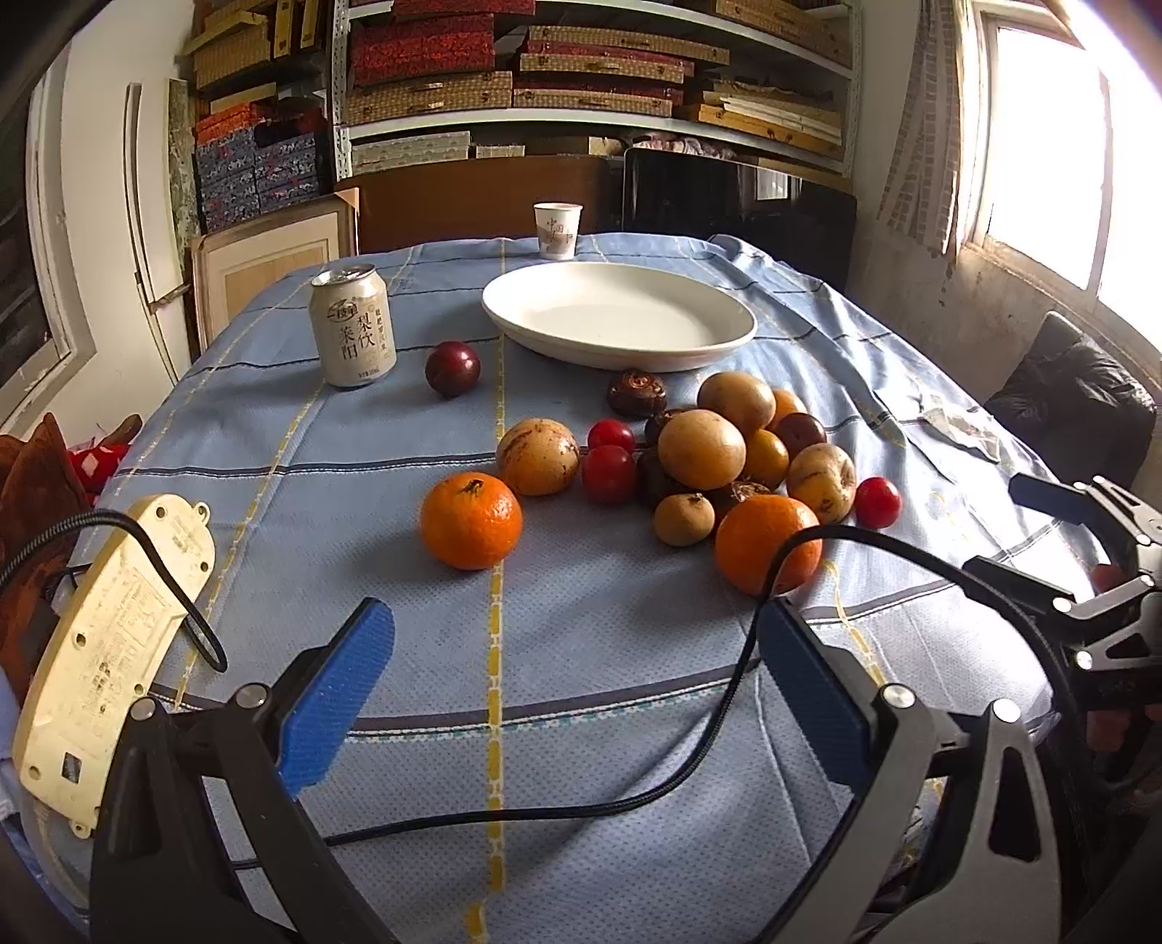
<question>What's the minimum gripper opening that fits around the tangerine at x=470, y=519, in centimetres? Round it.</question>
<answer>5</answer>
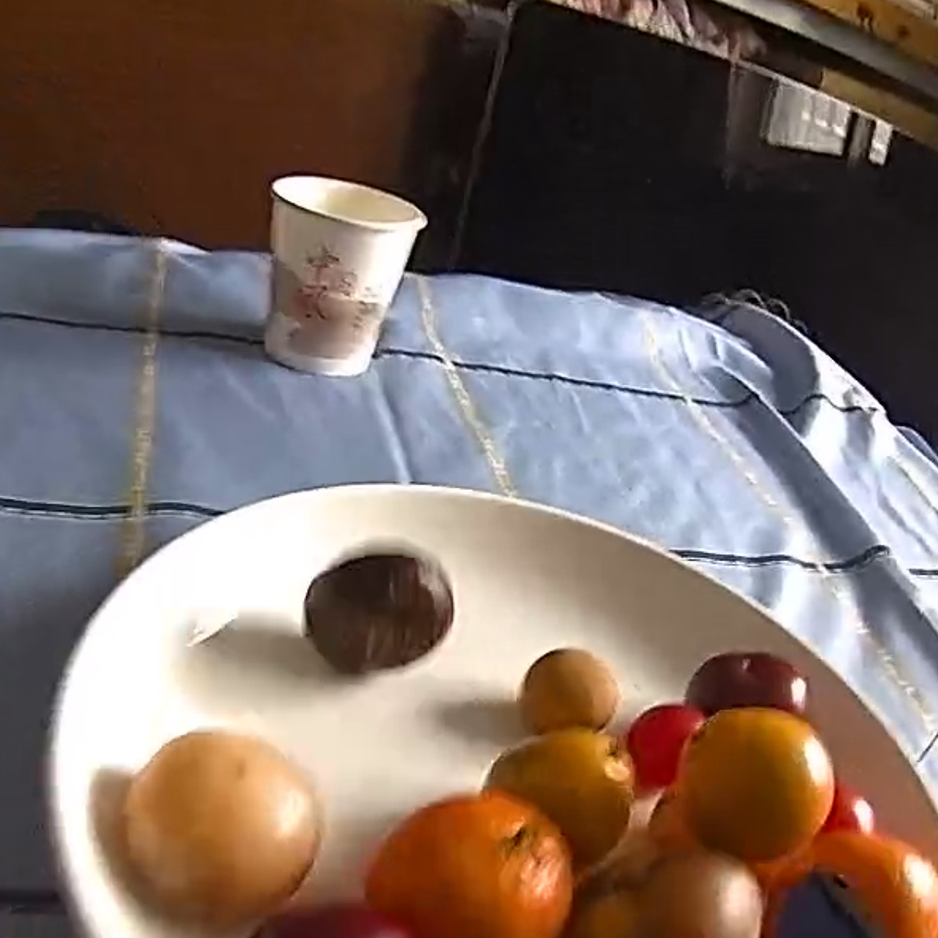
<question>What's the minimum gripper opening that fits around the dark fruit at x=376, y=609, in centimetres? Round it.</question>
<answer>4</answer>
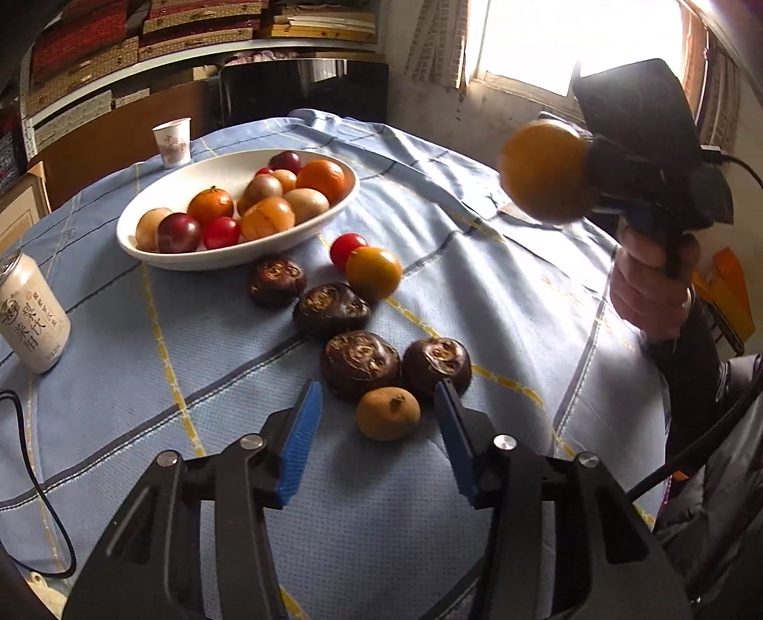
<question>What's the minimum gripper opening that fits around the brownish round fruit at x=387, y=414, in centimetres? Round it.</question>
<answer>3</answer>
